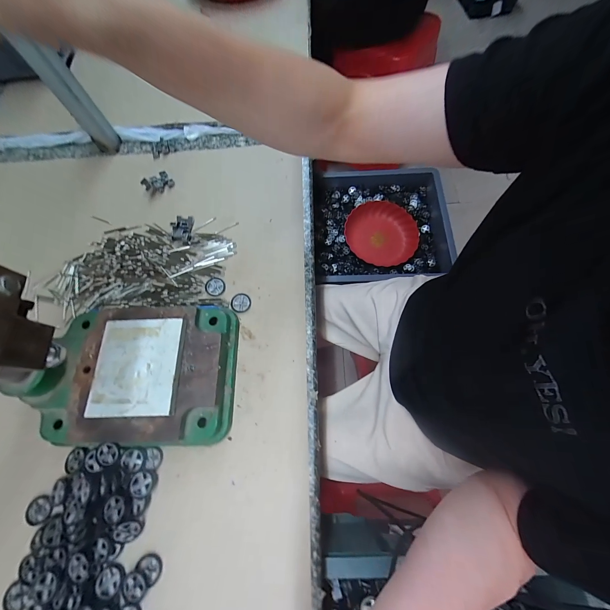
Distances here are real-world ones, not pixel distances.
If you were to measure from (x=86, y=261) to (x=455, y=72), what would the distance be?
0.506 meters

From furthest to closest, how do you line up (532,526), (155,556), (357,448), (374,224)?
(374,224)
(357,448)
(155,556)
(532,526)

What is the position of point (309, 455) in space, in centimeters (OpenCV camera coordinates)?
(0.5, 17.3, 30.4)

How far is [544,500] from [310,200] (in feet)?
1.423

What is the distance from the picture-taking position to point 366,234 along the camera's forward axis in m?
0.890

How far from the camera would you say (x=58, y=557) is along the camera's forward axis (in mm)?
271

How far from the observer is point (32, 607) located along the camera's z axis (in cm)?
25.7

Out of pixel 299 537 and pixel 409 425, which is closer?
pixel 299 537

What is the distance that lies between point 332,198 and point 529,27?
2171 mm

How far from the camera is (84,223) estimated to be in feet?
1.400

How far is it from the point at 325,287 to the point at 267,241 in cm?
24.7

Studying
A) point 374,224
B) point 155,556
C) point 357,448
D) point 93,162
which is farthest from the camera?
point 374,224

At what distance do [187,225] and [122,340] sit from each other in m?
0.196

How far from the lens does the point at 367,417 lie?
0.440 metres

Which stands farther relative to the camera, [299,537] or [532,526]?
[299,537]

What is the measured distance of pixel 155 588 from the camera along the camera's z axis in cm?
26.8

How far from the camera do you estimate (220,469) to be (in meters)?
0.305

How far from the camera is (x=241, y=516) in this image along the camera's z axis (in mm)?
290

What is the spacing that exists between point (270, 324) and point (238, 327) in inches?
1.66

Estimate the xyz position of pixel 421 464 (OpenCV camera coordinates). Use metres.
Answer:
(0.175, 0.239, 0.396)

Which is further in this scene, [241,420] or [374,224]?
[374,224]

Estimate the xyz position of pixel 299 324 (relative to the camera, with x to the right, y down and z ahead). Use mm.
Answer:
(-7, 27, 356)

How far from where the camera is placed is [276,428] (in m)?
0.314
